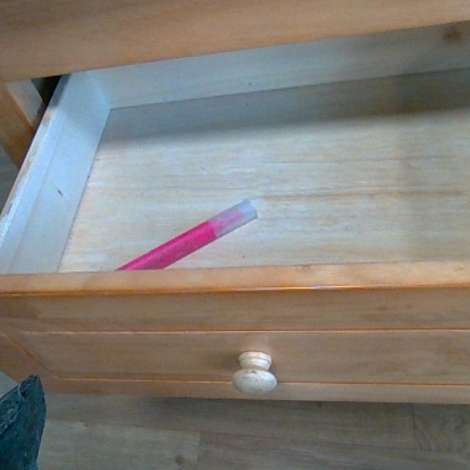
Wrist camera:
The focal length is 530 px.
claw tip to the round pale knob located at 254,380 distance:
188 millimeters
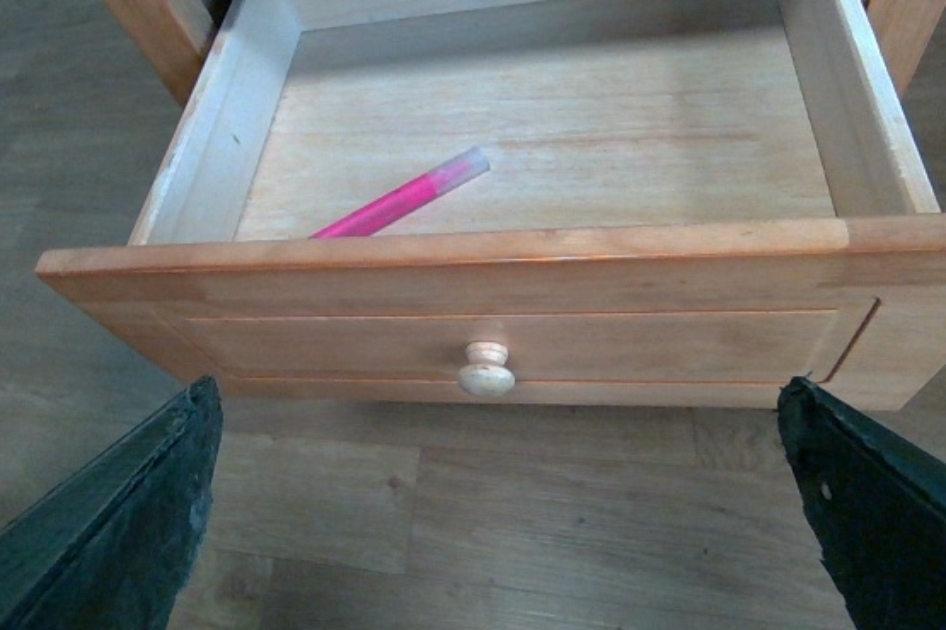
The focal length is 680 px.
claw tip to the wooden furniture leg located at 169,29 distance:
377 millimeters
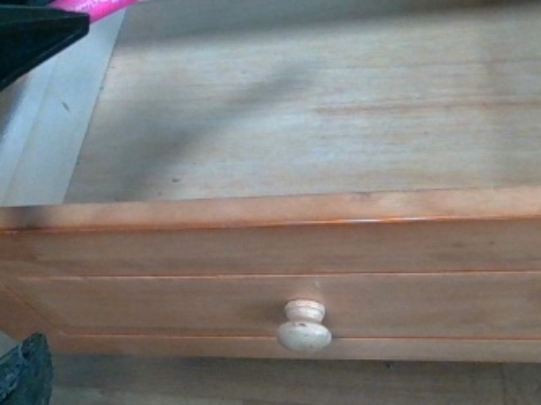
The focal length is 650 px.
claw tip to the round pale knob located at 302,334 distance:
185 millimeters
